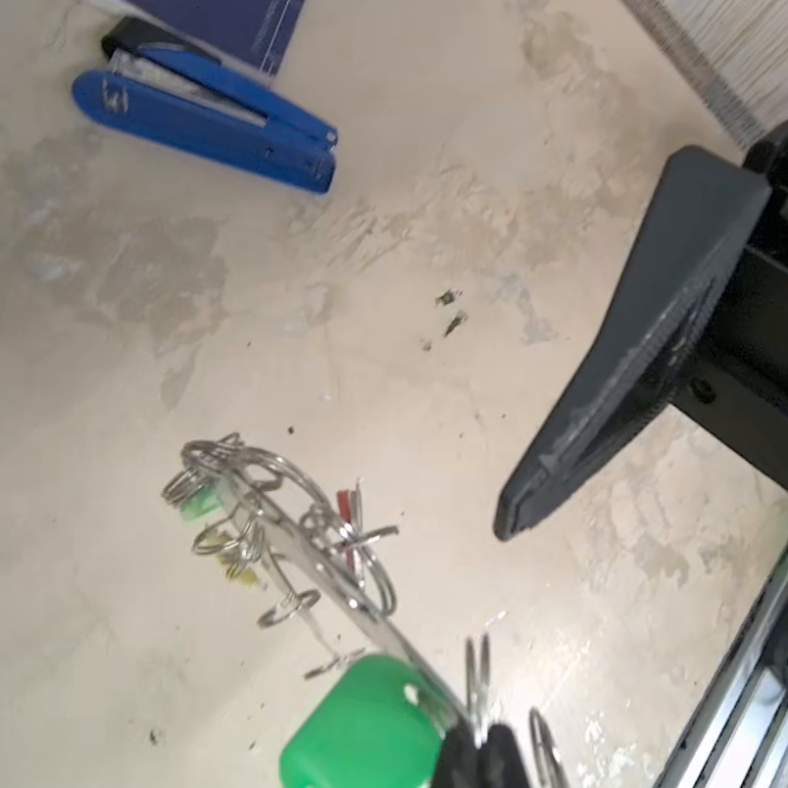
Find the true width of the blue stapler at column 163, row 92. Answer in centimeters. 5.5 cm
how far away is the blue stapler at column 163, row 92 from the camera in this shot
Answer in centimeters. 39.9 cm
